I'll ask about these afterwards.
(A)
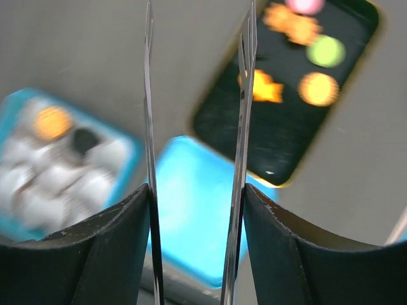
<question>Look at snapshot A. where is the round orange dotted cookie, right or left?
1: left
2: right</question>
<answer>1</answer>
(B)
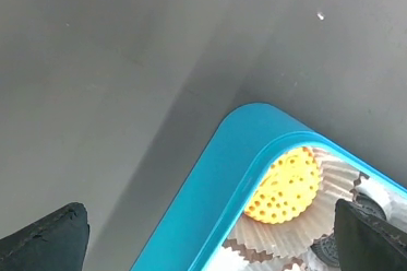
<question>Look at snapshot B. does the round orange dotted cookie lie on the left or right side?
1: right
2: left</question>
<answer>1</answer>
